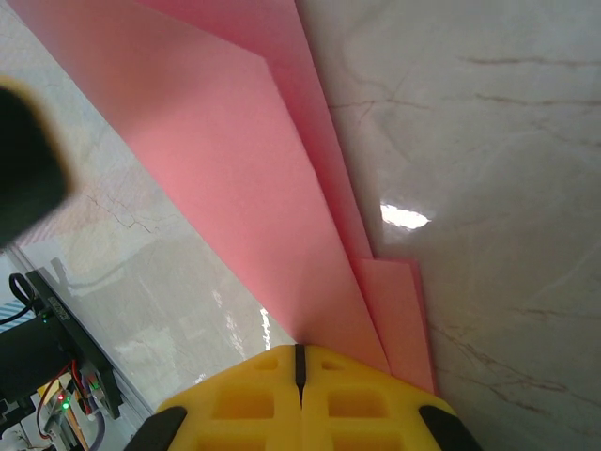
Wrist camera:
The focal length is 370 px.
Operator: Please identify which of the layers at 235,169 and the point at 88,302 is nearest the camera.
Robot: the layers at 235,169
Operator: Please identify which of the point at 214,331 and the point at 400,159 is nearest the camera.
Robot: the point at 400,159
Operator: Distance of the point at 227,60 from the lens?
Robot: 0.065 metres
